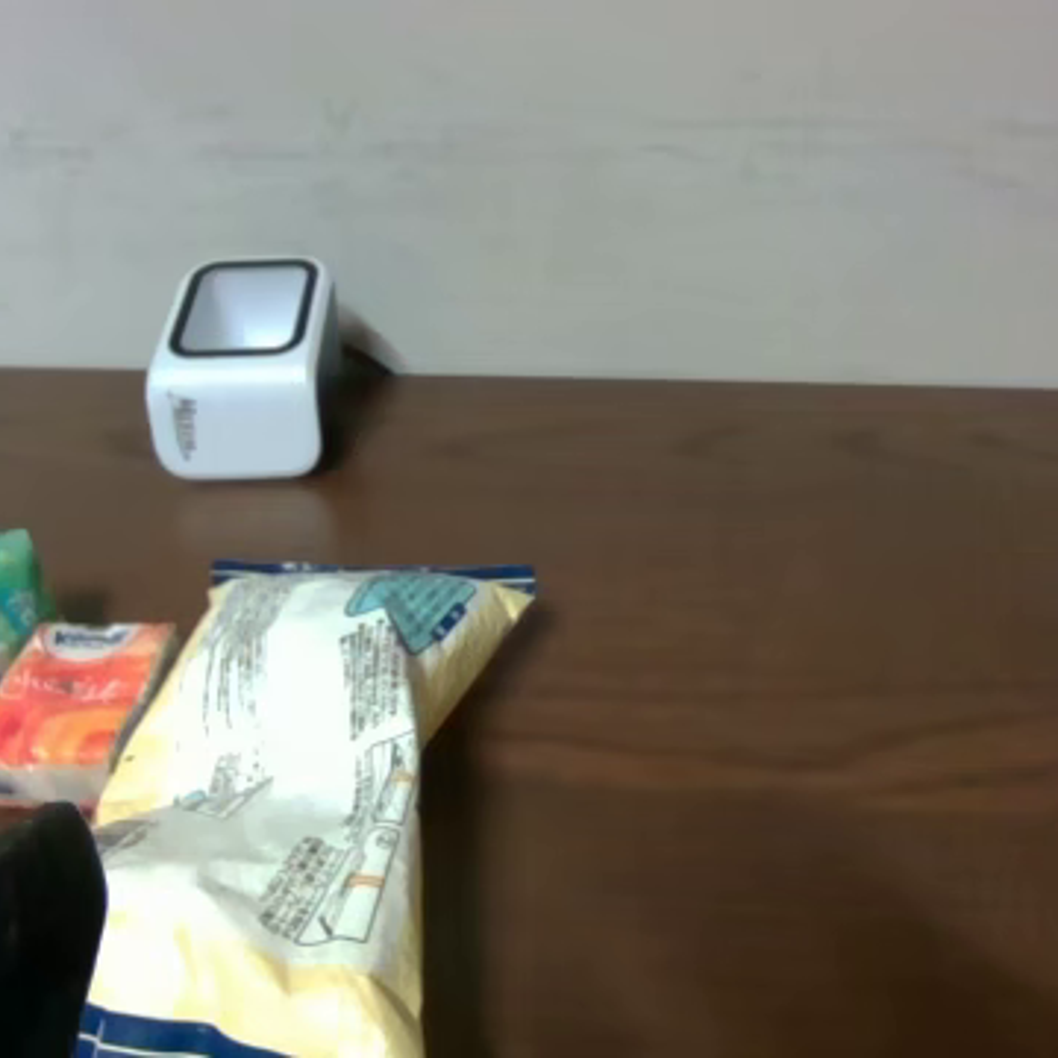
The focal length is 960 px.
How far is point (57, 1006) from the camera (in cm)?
8.3
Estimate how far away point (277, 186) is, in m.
0.57
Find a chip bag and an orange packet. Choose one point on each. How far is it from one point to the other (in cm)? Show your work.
Chip bag: pixel (257, 809), depth: about 26.4 cm
Orange packet: pixel (80, 680), depth: about 32.9 cm
Gap across the image: about 8.6 cm
Depth gap = 32.9 - 26.4 = 6.5 cm
Distance = sqrt(gap across the image^2 + depth gap^2) = sqrt(8.6^2 + 6.5^2) = 10.8 cm
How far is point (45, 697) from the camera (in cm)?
32.1
